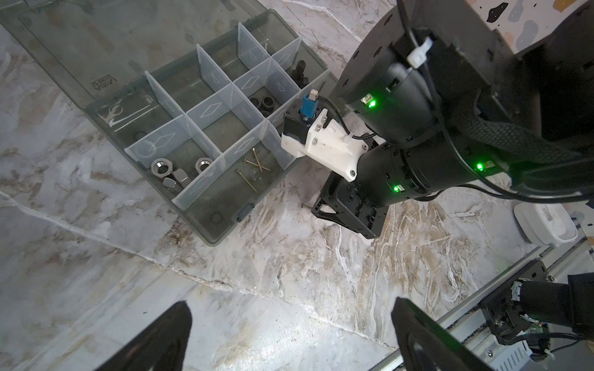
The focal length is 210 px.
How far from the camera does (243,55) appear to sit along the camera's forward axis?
1.100 feet

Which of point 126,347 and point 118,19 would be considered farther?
point 118,19

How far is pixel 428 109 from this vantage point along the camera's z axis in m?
0.13

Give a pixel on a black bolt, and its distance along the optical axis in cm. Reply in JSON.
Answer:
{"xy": [300, 72], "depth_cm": 34.7}

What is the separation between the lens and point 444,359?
62 mm

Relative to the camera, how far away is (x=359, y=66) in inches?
5.41

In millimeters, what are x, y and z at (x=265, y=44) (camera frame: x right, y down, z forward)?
(-49, -247, 365)

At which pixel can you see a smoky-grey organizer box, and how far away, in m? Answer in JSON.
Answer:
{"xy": [179, 93], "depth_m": 0.304}

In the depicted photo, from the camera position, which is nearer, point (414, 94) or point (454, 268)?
point (414, 94)

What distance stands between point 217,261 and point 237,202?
0.08m

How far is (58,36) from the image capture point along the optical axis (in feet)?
0.91

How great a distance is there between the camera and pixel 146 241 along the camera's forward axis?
25.1 centimetres

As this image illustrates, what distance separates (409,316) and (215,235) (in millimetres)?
243

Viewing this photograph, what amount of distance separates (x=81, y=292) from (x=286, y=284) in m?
0.23

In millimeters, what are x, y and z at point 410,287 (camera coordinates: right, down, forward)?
(190, 141, 338)

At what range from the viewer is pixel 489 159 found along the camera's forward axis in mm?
131

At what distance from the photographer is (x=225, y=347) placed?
249mm

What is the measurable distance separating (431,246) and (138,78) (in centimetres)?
49.5

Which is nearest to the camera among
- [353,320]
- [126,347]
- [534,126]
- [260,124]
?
[126,347]
